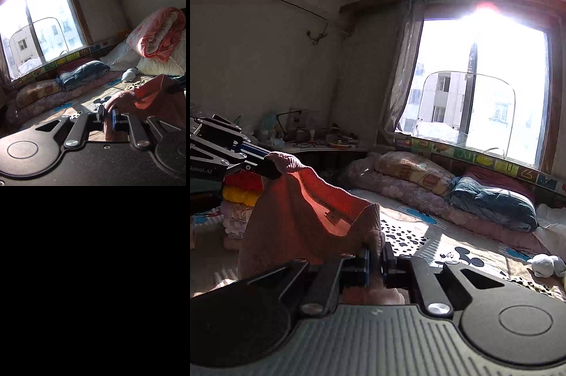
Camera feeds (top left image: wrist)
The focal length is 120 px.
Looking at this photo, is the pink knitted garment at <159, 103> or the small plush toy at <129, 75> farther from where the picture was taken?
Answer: the small plush toy
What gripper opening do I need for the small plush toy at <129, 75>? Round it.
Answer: 0.11 metres
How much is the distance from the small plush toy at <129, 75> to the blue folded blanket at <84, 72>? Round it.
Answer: 0.48 metres
